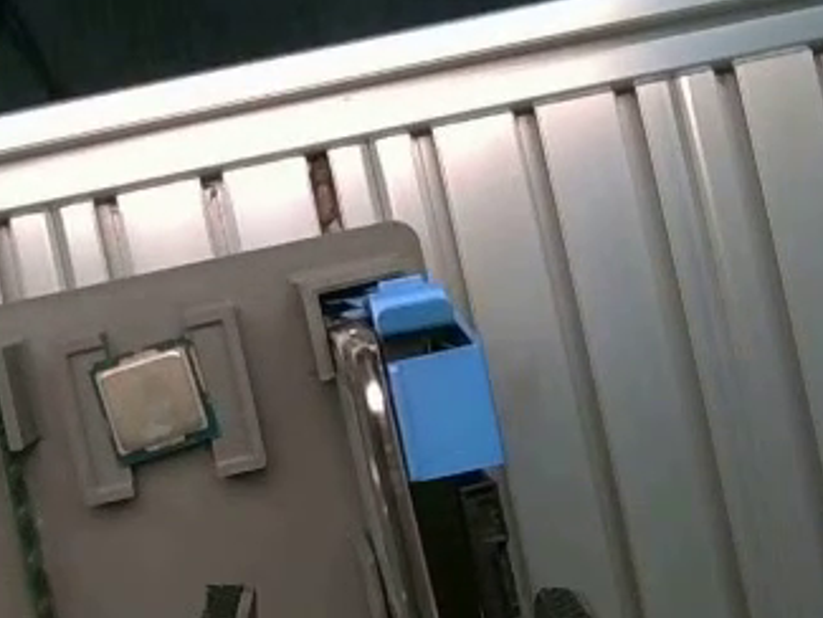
Query: need width of the processor chip at pixel (155, 403)
Result: approximately 34 millimetres
Query: How far away from the viewer does the processor chip at pixel (155, 403) sit?
Result: approximately 347 millimetres
